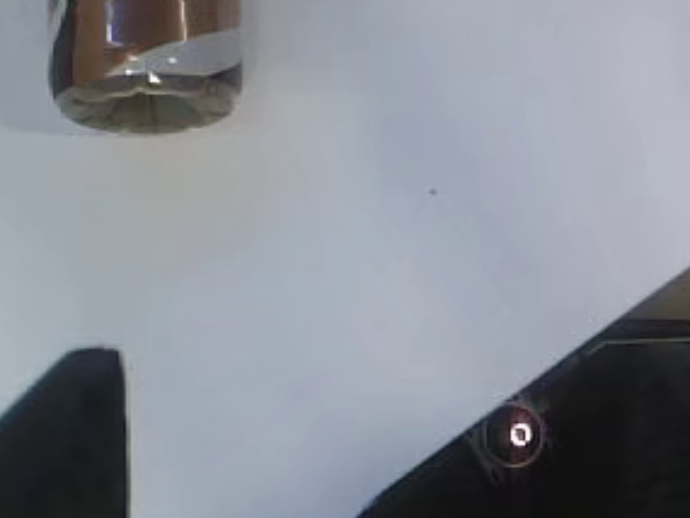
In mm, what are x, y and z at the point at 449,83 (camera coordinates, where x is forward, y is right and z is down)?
(407, 36, -60)

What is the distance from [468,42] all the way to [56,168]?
146 mm

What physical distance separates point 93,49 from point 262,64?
7.5cm

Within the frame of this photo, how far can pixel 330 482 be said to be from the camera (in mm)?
385

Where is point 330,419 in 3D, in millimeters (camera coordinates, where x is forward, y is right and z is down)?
(387, -5, 51)

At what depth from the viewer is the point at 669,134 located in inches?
16.41

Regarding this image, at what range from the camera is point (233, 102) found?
0.366 metres

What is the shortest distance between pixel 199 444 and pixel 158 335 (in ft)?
0.118

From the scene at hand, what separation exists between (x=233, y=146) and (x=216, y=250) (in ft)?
0.115

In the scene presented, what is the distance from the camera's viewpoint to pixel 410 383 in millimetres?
392

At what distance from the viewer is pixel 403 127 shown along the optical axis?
402 mm

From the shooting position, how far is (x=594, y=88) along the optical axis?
0.415 metres

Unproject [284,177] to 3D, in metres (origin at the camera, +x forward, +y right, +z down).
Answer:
(0.394, -0.020, -0.027)

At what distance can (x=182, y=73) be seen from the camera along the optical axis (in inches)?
13.32

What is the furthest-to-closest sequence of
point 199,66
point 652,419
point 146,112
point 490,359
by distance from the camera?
point 490,359 > point 146,112 > point 199,66 > point 652,419

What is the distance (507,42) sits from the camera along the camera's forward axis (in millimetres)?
412

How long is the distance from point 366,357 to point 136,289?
7.7 cm

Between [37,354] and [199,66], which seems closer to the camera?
[199,66]

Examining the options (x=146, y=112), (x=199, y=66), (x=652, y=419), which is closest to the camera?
(x=652, y=419)

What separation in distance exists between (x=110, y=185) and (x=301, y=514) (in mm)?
120

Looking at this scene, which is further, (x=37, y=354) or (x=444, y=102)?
(x=444, y=102)

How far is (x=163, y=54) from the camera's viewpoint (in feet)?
1.103

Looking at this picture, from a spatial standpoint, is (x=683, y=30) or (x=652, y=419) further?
(x=683, y=30)
